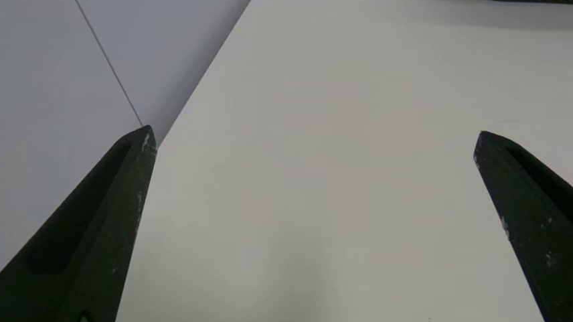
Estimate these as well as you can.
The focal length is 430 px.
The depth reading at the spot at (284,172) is 0.335 m.
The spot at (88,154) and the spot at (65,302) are 0.264 m apart.
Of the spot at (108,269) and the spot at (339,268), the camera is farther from the spot at (339,268).
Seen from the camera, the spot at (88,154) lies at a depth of 0.308 m.
